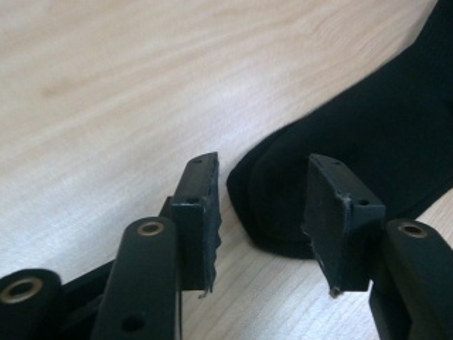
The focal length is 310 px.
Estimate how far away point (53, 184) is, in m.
0.147
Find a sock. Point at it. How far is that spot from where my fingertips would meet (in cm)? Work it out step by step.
Where the fingertips would meet: at (261, 190), depth ≈ 11.4 cm
Sock: at (421, 123), depth ≈ 19.0 cm
Ahead = object depth − fingertip depth = 19.0 − 11.4 = 7.6 cm
Right of the fingertips ≈ 10.6 cm
Down from the fingertips ≈ -3.6 cm
Straight-line distance = √(ahead² + right² + down²) = √(7.6² + 10.6² + (-3.6)²) = 13.5 cm
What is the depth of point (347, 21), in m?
0.227
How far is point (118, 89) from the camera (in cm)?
17.4
